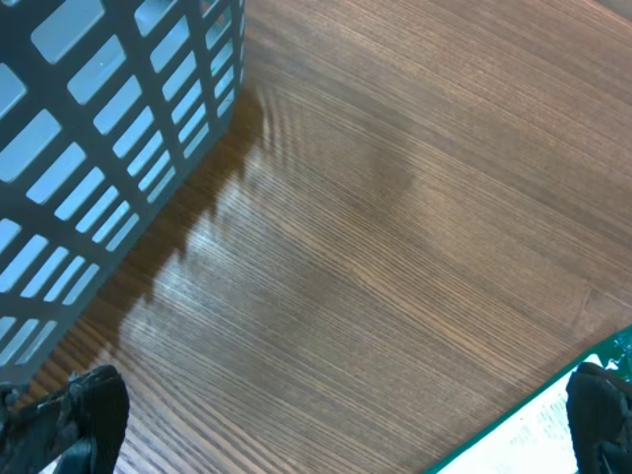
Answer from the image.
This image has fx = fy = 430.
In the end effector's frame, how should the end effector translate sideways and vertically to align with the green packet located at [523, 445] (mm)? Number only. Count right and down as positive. 118, 182
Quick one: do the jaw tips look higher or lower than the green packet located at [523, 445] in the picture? higher
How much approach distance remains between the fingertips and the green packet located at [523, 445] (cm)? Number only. 12.7
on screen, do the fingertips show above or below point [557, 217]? below
